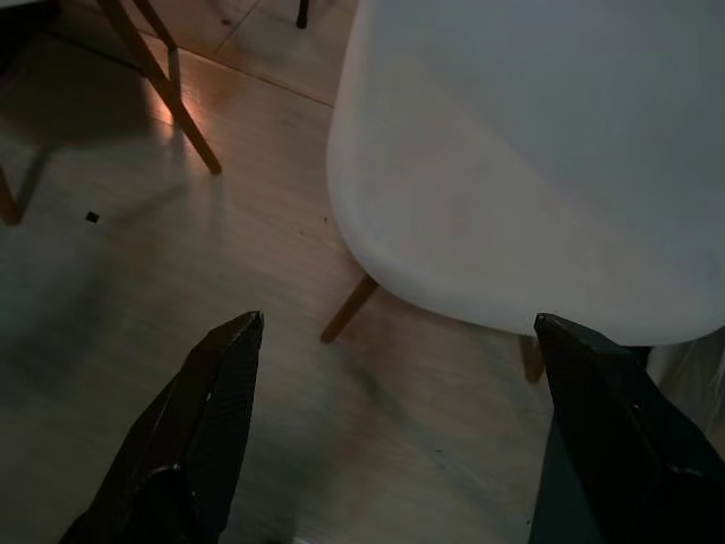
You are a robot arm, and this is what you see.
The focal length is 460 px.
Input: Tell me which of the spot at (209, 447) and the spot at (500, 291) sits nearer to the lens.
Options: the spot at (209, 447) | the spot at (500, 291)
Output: the spot at (209, 447)
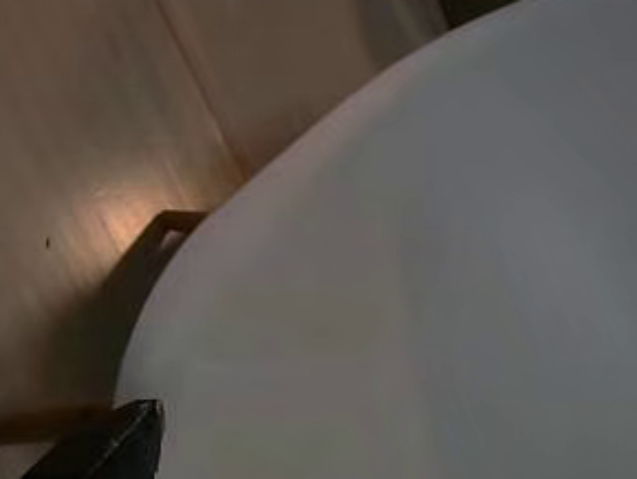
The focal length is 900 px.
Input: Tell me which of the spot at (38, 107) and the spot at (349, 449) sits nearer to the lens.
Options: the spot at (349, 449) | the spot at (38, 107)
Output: the spot at (349, 449)
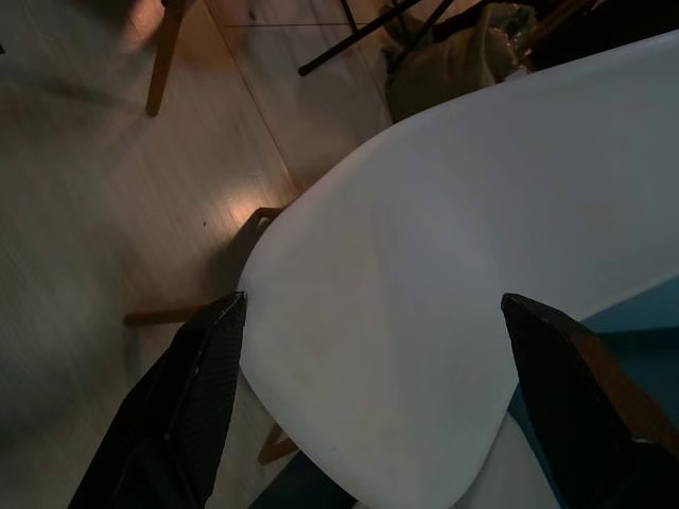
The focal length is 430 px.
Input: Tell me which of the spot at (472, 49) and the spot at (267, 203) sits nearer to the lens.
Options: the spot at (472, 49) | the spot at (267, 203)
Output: the spot at (267, 203)
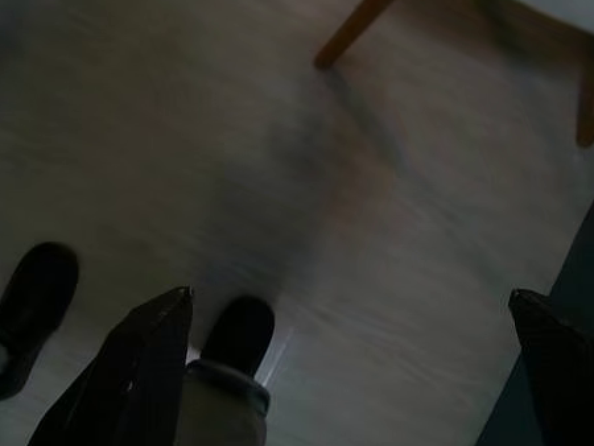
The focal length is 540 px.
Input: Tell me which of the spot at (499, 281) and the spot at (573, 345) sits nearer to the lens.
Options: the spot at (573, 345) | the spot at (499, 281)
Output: the spot at (573, 345)
